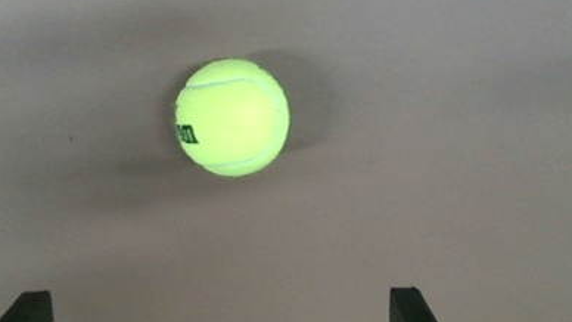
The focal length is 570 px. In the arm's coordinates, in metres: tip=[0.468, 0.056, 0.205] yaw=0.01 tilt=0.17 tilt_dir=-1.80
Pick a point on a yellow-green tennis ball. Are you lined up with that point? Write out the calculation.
Yellow-green tennis ball: at (232, 108)
Where the gripper would land: (248, 125)
Error right in the image ≈ -0.009 m
Error up in the image ≈ 0.009 m
Image right, in the arm's axes = (cos(yaw), sin(yaw)) = (cos(0.01), sin(0.01)) = (1.000, 0.010)
Image up, in the arm's axes = (-sin(yaw), cos(yaw)) = (-0.010, 1.000)
Move = error right * image right + error up * image up = -0.009 * (1.000, 0.010) + 0.009 * (-0.010, 1.000) = (-0.009, 0.009) m
New position = tip + move = (0.468, 0.056) + (-0.009, 0.009) = (0.459, 0.065) m
Length of the move = sqrt((-0.009)^2 + 0.009^2) = 0.013 m
Lined up (within 0.02 m)? 0.013 < 0.02, so yes
